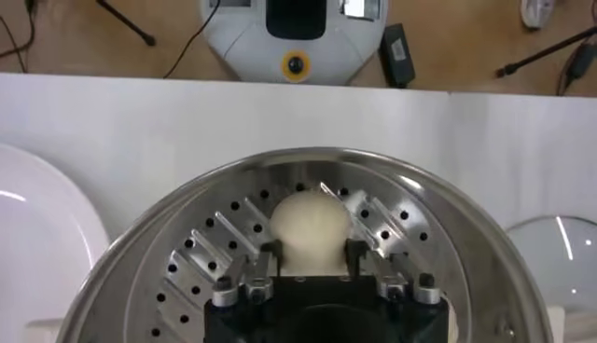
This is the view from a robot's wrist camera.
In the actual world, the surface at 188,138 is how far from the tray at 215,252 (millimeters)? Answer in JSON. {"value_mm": 185}
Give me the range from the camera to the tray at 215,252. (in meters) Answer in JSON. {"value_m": 0.24}
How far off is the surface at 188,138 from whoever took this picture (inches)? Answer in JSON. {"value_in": 15}
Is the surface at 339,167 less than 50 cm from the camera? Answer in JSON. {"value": true}
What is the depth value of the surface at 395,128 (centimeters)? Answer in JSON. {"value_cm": 40}
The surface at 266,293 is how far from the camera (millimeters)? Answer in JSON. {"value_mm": 146}
